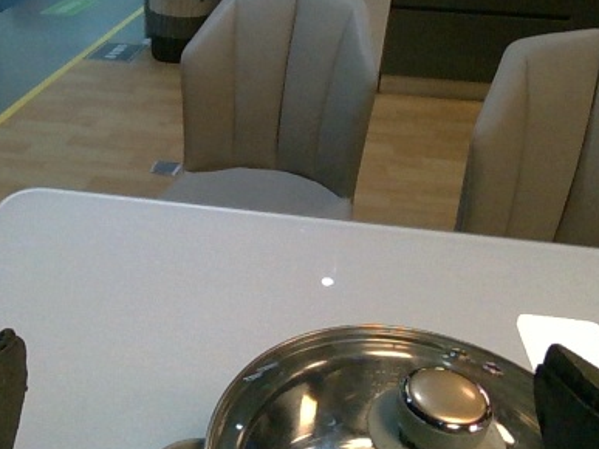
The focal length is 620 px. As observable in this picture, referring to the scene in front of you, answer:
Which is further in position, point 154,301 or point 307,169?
point 307,169

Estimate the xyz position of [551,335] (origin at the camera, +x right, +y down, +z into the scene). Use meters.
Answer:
(0.266, 0.118, 0.694)

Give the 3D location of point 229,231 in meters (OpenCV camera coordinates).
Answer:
(-0.092, 0.009, 0.809)

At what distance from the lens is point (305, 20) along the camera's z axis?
145.7cm

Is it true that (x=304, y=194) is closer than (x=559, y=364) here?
No

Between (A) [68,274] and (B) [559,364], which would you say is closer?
(B) [559,364]

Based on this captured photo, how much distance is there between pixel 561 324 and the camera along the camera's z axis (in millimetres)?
711

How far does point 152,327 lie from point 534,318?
1.372 feet

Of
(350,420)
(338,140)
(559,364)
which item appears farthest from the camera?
(338,140)

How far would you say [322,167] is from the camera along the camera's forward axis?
1.569 m

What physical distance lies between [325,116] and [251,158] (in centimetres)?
24.2

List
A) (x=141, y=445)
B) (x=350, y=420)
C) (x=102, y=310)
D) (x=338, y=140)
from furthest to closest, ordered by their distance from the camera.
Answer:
1. (x=338, y=140)
2. (x=102, y=310)
3. (x=141, y=445)
4. (x=350, y=420)

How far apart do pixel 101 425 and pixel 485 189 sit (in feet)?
2.963

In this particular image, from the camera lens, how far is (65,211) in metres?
0.815

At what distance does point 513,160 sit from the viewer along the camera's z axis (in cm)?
122.5

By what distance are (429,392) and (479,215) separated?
97.1cm

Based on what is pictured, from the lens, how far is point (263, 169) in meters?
1.650

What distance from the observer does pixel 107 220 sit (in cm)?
80.5

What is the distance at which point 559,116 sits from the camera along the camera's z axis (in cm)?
121.9

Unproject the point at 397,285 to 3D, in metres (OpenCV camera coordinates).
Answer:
(0.112, 0.072, 0.743)

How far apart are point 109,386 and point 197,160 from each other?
108.9cm

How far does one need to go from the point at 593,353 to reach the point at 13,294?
0.621m

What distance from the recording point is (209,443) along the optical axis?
0.337 metres
